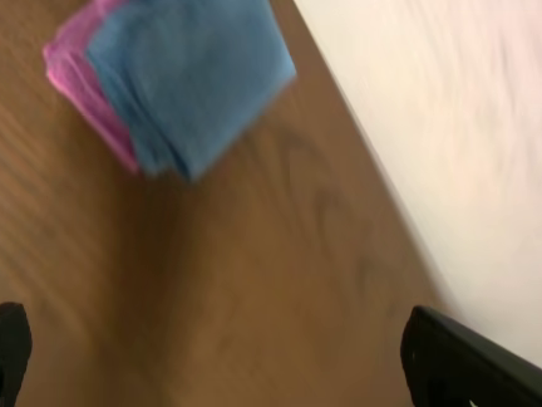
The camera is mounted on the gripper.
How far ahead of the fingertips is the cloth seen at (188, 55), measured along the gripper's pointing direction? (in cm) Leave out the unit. 21
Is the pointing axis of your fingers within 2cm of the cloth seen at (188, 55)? Nope
